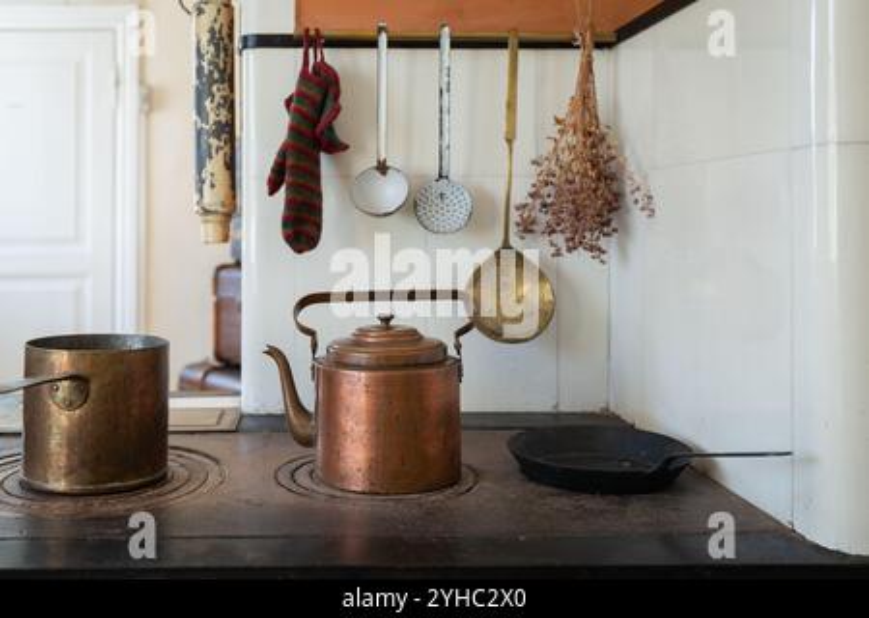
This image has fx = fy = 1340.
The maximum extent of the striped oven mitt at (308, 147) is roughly 0.4 m.
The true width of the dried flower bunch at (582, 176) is 0.2 m.
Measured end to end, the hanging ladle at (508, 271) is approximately 0.5 m.
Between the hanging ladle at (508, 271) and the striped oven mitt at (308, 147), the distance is 0.4 m.
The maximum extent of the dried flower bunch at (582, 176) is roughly 0.4 m.
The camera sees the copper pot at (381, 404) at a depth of 1.8 m.
